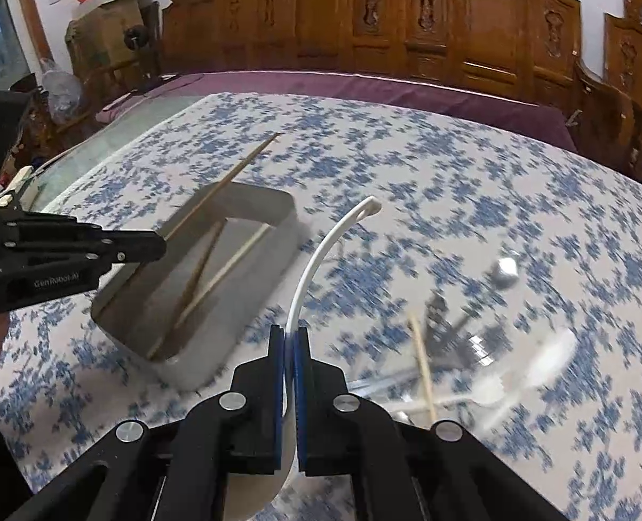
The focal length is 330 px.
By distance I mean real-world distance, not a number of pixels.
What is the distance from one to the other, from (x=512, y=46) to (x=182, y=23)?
1.663 metres

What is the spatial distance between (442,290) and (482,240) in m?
0.089

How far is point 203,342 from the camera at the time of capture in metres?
0.227

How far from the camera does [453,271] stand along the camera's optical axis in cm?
30.7

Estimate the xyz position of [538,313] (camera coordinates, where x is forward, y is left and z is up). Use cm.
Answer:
(26.2, -21.0, -5.0)

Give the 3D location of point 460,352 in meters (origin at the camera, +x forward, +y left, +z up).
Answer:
(0.249, -0.117, -0.075)

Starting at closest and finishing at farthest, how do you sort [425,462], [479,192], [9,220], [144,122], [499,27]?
[425,462] → [9,220] → [479,192] → [144,122] → [499,27]

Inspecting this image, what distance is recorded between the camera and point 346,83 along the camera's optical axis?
1.044 metres

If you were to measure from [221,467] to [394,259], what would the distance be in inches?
11.17

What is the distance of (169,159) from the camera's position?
526 millimetres

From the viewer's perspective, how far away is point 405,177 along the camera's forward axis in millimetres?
421

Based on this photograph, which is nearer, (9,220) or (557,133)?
(9,220)

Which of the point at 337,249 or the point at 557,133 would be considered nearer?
the point at 337,249

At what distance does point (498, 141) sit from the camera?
48.7 centimetres

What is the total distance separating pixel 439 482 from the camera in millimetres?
56

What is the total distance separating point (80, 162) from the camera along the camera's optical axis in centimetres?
61.2

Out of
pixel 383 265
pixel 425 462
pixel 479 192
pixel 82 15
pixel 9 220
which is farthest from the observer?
pixel 82 15

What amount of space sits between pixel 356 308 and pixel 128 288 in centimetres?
21.8

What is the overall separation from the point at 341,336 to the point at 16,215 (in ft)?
0.881

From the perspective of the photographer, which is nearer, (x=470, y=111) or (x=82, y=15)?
(x=470, y=111)

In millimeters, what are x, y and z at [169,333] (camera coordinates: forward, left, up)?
(279, 140, -69)

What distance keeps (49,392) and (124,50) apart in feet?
6.408

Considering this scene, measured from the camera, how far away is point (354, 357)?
0.839 feet
